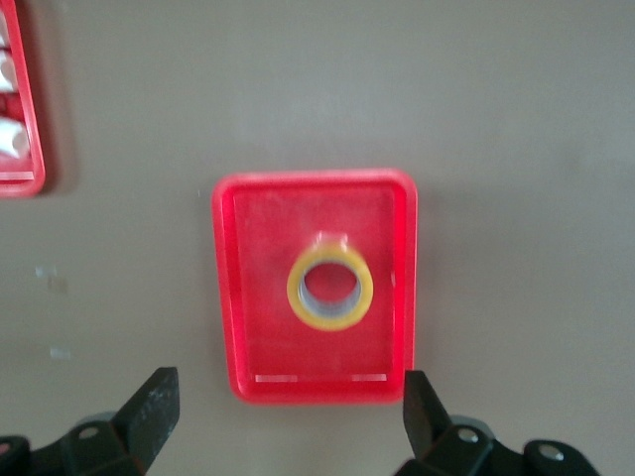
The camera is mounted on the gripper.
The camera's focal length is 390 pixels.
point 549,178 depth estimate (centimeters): 50
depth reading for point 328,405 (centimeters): 60
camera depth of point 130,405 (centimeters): 12
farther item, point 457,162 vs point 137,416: point 457,162
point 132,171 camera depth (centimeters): 53
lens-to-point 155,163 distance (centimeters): 52
